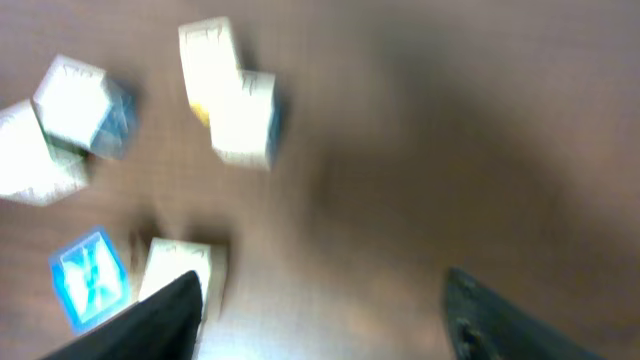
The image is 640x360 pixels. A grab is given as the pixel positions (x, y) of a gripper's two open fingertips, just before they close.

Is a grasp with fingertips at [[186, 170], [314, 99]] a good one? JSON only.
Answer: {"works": true}

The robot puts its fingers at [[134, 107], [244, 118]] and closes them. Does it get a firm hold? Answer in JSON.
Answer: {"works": false, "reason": "finger_hits_object"}

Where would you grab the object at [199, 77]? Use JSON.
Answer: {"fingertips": [[200, 136], [265, 83]]}

